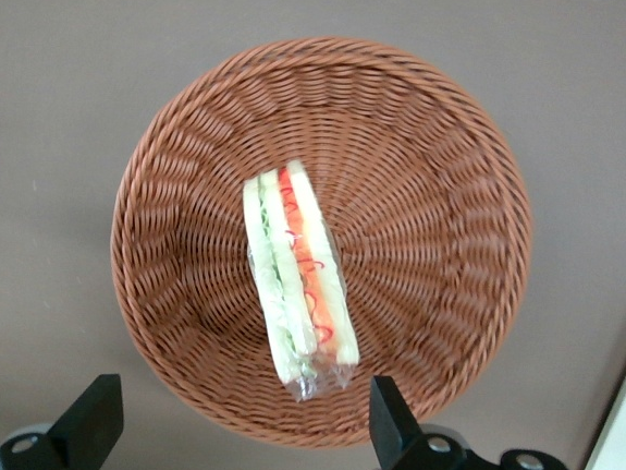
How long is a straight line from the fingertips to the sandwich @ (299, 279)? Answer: 9.6 cm.
